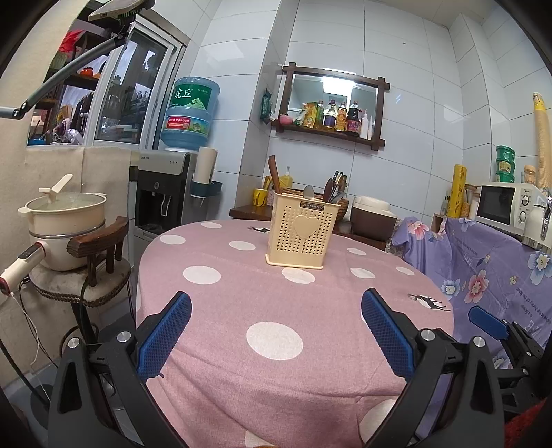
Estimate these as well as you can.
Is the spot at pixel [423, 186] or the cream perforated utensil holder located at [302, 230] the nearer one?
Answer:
the cream perforated utensil holder located at [302, 230]
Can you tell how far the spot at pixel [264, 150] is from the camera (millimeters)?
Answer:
1368 millimeters
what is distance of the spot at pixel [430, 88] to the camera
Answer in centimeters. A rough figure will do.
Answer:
101 centimeters
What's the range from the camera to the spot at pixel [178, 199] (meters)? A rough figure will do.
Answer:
0.88 meters
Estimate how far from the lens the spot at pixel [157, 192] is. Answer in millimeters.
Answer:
891 millimeters
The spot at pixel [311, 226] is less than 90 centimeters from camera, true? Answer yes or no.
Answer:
yes
